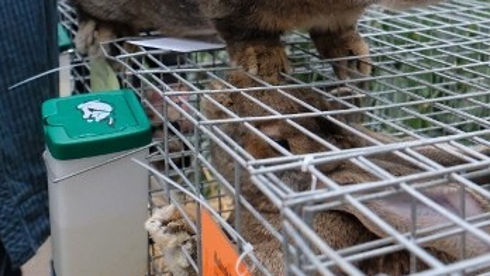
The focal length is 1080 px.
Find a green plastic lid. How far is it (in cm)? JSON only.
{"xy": [95, 124], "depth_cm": 97.8}
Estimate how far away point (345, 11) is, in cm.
114.4
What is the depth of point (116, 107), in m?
1.005
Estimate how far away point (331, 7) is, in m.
1.136
